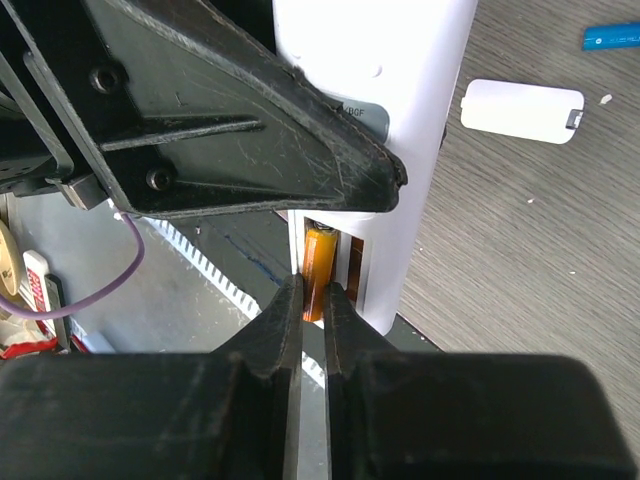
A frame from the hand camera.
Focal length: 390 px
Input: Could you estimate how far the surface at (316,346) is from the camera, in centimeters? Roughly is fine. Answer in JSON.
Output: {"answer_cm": 37}
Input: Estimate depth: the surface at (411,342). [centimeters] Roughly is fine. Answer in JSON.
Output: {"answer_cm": 31}
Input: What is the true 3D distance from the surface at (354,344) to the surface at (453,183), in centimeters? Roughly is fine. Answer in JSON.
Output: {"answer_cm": 19}
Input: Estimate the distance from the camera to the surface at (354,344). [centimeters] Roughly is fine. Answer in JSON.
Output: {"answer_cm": 8}
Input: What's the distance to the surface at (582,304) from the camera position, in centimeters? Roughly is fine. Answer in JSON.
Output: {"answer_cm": 23}
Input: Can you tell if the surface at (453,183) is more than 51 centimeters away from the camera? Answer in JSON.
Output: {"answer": false}
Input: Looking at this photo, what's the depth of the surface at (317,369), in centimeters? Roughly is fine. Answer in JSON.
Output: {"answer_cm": 38}
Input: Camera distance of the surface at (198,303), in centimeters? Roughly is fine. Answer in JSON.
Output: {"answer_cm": 45}
